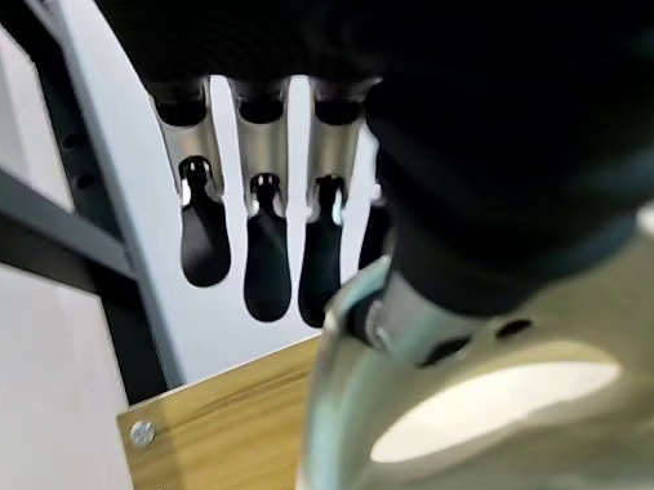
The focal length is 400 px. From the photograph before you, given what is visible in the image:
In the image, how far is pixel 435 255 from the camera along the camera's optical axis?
74 mm

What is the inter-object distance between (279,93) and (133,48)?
0.05m

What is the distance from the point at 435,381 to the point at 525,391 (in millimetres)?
35

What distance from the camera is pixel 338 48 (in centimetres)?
7.0

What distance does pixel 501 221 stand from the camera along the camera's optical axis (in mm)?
61

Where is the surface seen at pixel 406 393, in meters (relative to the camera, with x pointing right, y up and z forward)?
(0.029, -0.054, 0.146)

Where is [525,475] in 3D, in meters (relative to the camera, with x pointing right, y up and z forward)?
(0.070, -0.082, 0.142)

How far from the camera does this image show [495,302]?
0.257 feet

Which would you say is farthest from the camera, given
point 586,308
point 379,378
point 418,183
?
point 586,308

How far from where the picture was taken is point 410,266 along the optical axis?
0.267 ft

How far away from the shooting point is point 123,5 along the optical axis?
69mm

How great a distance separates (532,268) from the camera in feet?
0.23

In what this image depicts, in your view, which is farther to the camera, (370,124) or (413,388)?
(413,388)

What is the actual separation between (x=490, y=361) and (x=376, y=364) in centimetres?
6.8

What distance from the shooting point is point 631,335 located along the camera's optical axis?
0.15 m

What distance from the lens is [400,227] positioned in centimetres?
7.8

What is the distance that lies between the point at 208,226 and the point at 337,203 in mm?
51

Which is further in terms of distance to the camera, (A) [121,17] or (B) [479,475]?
(B) [479,475]

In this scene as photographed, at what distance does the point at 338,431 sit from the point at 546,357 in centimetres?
9.1

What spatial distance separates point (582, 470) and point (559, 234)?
0.13 m

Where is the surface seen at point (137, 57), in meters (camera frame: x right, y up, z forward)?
(-0.041, 0.041, 0.088)

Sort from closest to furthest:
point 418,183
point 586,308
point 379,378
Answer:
point 418,183 < point 379,378 < point 586,308

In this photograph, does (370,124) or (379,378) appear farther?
(379,378)
